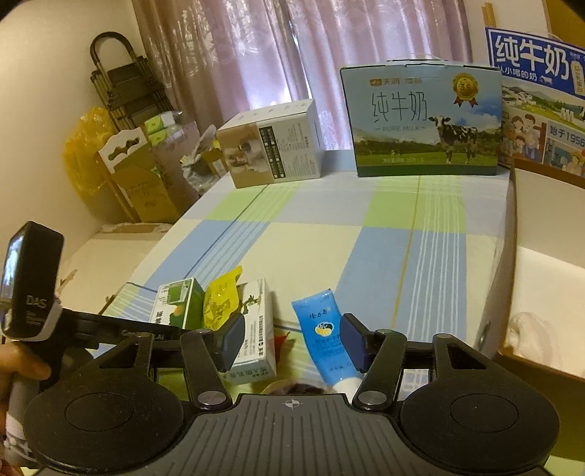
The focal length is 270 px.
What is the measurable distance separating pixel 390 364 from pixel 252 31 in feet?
5.287

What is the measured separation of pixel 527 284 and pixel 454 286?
9.7 cm

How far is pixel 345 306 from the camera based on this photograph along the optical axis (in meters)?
0.283

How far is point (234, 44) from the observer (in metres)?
1.175

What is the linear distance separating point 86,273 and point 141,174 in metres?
0.557

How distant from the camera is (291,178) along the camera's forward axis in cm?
52.2

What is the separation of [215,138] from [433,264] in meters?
1.109

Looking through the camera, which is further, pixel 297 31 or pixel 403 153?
pixel 297 31

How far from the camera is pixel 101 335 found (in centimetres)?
16.1

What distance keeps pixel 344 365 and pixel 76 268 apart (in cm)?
149.6

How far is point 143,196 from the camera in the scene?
43.30 inches

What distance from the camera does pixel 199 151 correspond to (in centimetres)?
106.5

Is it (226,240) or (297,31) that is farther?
(297,31)

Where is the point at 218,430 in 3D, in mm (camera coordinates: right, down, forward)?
(-15, 36, 46)

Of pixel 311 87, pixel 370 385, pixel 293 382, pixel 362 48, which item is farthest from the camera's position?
pixel 311 87

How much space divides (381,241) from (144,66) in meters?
2.013

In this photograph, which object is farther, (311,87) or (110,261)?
(311,87)

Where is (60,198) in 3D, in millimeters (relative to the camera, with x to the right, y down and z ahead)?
(-1331, -320, 1127)

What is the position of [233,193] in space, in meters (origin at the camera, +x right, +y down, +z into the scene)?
(-0.123, -0.125, 0.549)

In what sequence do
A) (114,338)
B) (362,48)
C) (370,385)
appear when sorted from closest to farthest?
1. (370,385)
2. (114,338)
3. (362,48)

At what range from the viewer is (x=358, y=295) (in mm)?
290

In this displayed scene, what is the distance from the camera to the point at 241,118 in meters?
0.516

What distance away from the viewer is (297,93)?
1280 mm
